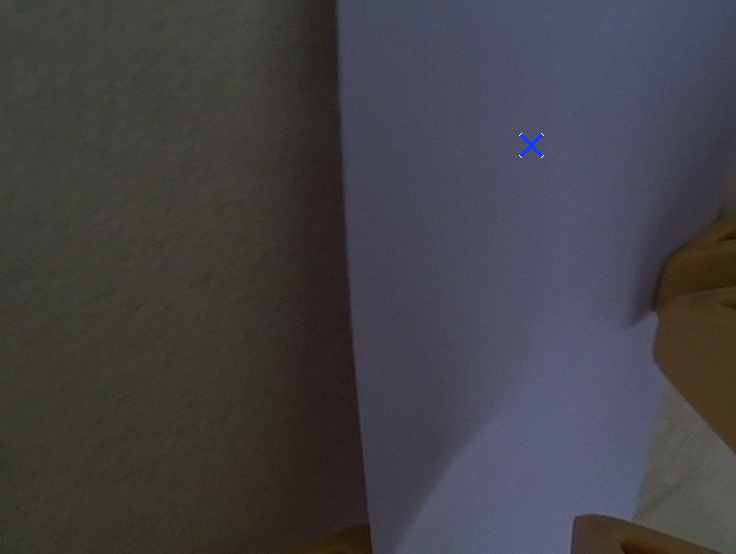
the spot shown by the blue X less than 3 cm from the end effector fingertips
No
